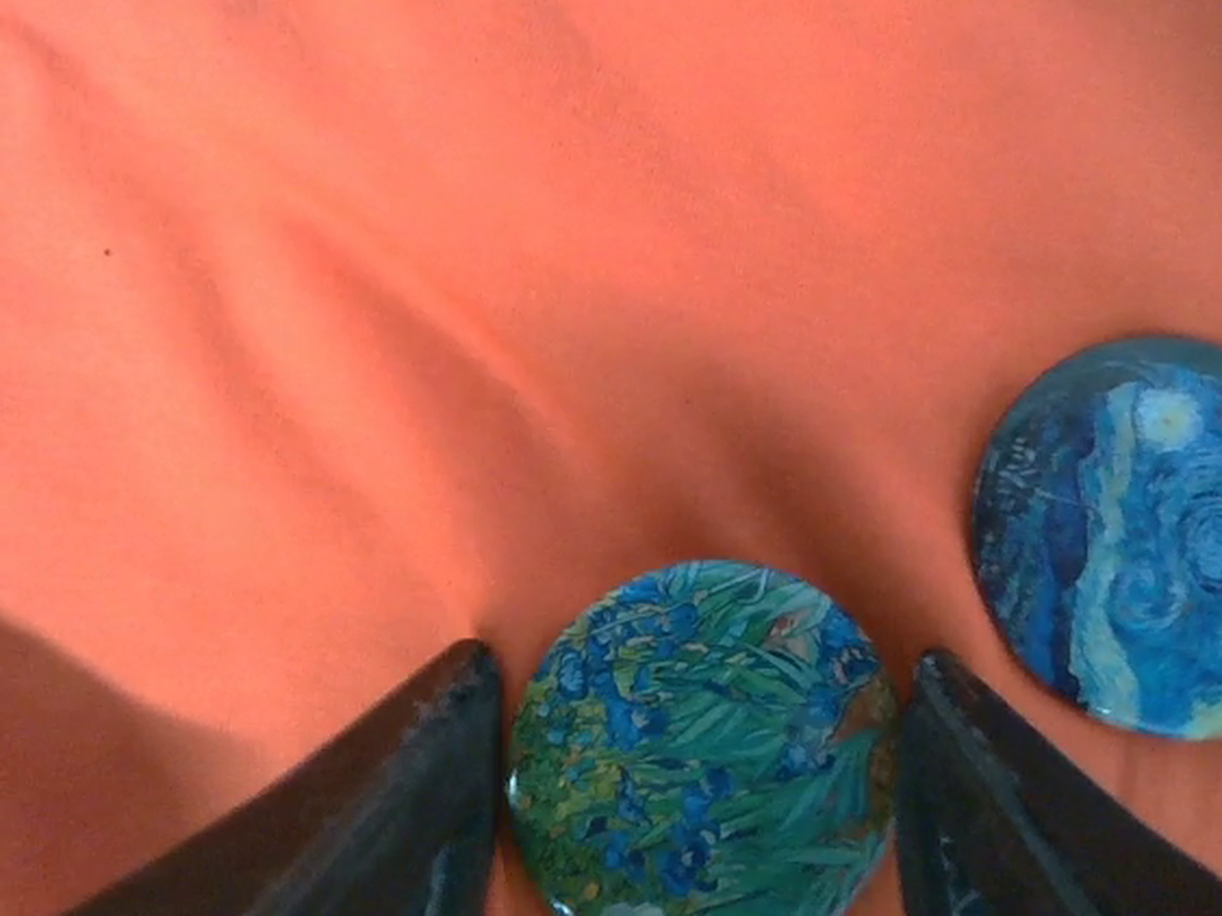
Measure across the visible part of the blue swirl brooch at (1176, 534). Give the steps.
True size ≈ 4.4 cm
Edges: (1176, 337), (1176, 739)
Apparent size = 739 - 337 = 402 px
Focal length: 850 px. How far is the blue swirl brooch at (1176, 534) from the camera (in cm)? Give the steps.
Distance from the camera = focal length × true size / apparent size = 850 × 4.4 / 402 = 9.3 cm
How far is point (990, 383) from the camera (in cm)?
9.8
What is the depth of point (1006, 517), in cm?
9.3
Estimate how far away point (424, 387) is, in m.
0.099
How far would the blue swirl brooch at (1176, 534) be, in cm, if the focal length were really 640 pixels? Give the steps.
Distance from the camera = focal length × true size / apparent size = 640 × 4.4 / 402 = 7.0 cm
